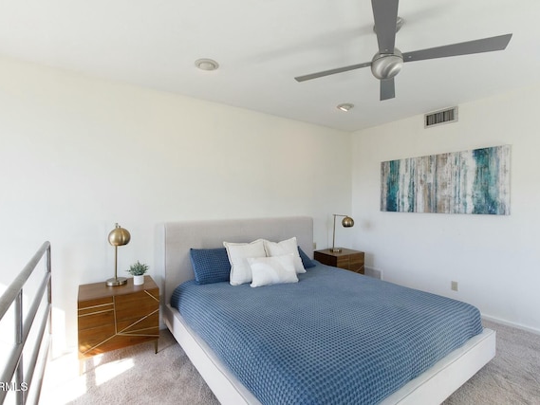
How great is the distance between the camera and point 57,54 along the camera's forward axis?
7.17 feet

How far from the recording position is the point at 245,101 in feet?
10.6

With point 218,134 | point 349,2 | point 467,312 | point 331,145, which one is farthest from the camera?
point 331,145

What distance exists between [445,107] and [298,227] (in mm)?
2330

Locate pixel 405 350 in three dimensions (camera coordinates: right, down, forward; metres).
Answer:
(0.77, 0.84, 1.61)

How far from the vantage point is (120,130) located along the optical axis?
2.69 m

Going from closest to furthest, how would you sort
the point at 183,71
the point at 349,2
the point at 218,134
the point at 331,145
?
the point at 349,2 → the point at 183,71 → the point at 218,134 → the point at 331,145

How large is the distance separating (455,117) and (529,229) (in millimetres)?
1444

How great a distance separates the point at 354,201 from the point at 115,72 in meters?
3.70

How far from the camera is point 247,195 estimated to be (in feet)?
11.6

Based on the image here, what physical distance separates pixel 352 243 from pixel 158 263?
3.03 meters

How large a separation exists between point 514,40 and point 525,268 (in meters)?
2.22

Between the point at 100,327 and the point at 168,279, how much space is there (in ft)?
2.43

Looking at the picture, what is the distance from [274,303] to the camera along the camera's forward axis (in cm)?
215

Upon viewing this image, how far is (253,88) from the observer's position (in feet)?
9.44

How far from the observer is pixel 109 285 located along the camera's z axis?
2420 mm

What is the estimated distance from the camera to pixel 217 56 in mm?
2253

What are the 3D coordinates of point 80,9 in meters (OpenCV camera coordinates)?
(-1.17, -1.19, 1.69)

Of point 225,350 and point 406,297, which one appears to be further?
point 406,297

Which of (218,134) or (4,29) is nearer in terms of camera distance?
(4,29)

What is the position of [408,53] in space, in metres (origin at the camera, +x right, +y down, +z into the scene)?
(0.86, -0.93, 1.76)

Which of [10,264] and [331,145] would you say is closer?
[10,264]

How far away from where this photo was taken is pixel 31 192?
2304 mm
